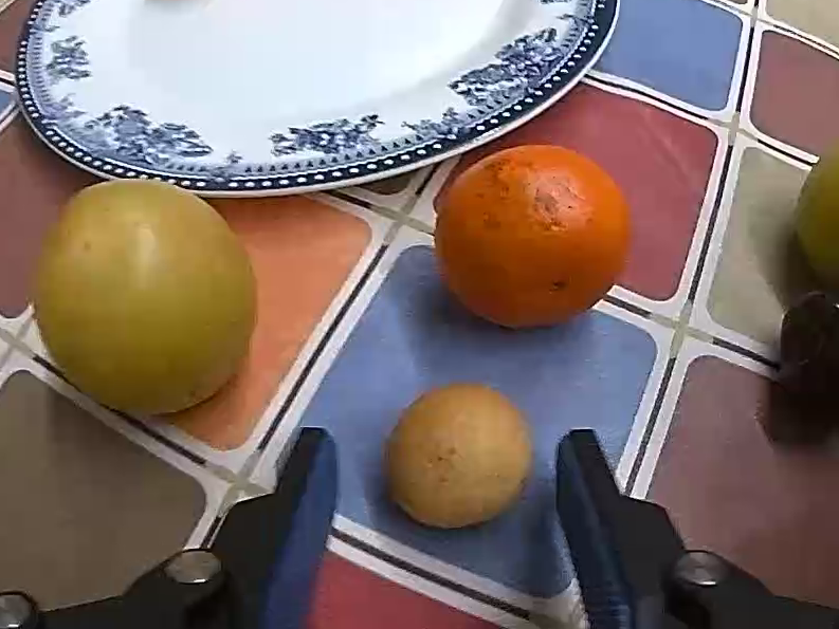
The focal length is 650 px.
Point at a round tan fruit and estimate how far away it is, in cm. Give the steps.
Location: (455, 458)
Endpoints: (385, 470), (530, 441)
Span in pixels = sqrt((530 - 385)^2 + (470 - 441)^2) = 148 px
Physical span: about 2.7 cm
Distance = focal length * physical span / span in pixels = 650 * 2.7 / 148 = 11.9 cm
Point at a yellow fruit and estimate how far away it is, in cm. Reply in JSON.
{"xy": [144, 281], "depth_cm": 10.9}
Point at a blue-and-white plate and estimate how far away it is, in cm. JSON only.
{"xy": [308, 67], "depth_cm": 19.0}
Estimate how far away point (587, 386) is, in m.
0.143
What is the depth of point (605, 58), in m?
0.202
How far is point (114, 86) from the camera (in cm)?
18.0
